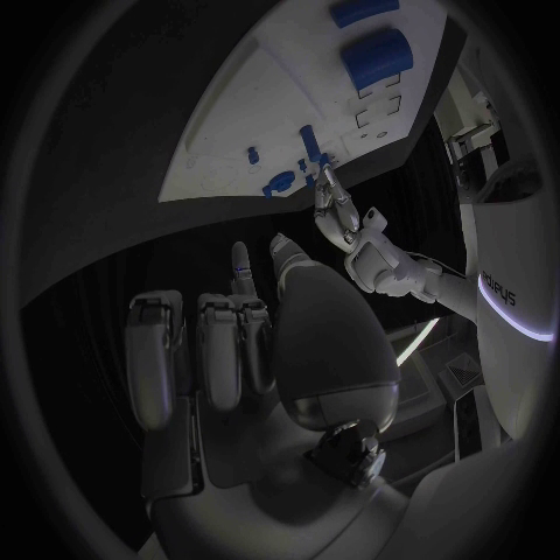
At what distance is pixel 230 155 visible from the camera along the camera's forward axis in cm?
16.5

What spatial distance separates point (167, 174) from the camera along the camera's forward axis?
0.514 ft

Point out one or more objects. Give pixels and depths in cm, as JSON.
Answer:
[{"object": "board", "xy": [233, 117], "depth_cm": 11.2}]

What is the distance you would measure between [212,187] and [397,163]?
0.689 m

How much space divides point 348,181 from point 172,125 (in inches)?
24.67

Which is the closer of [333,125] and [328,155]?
[333,125]

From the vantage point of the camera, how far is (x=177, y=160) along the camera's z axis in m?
0.143

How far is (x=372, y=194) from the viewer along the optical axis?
1074 mm

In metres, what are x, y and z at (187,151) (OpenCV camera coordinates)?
(-0.092, -0.106, 0.125)

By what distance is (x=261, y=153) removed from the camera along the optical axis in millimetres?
191

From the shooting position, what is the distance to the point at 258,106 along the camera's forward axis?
0.111 meters

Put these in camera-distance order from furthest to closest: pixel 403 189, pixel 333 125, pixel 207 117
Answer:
pixel 403 189 → pixel 333 125 → pixel 207 117

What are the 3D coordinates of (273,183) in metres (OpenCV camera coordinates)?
(-0.006, -0.169, 0.321)

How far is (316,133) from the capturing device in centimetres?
18.0

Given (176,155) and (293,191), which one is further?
(293,191)

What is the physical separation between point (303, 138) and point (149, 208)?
25.4 centimetres

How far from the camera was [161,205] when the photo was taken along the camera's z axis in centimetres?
21.6

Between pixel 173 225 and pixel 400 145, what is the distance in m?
0.627
